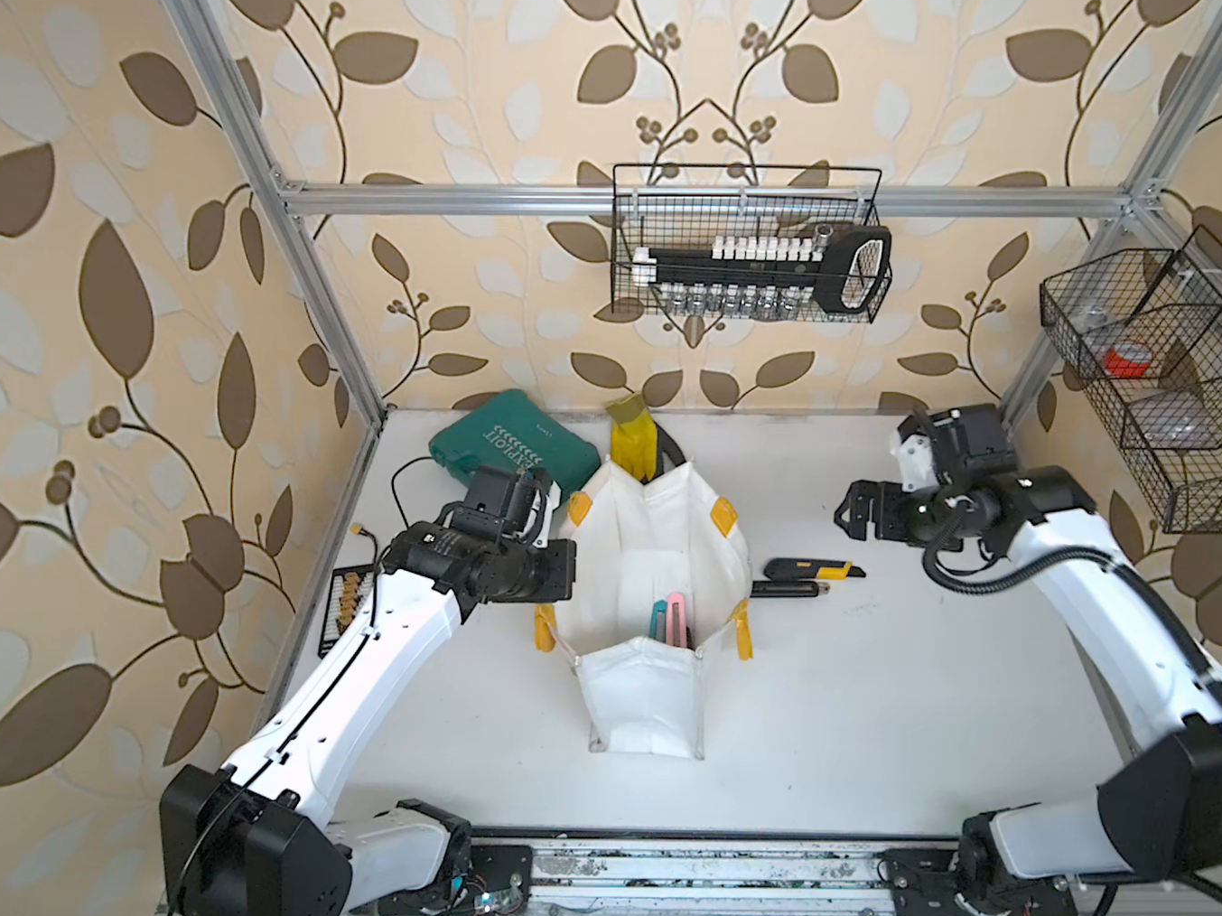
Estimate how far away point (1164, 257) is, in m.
0.831
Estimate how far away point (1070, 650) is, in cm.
93.7
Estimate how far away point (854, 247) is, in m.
0.829
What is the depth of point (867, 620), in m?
0.977
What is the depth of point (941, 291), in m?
1.062
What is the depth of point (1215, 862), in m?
0.431
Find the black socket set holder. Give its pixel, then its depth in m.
(772, 275), 0.860 m
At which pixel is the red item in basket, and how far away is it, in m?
(1114, 364), 0.821 m
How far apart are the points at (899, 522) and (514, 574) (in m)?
0.414
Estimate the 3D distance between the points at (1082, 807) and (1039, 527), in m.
0.223
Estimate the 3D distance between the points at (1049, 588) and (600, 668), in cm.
43.1
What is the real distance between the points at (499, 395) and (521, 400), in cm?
4.3
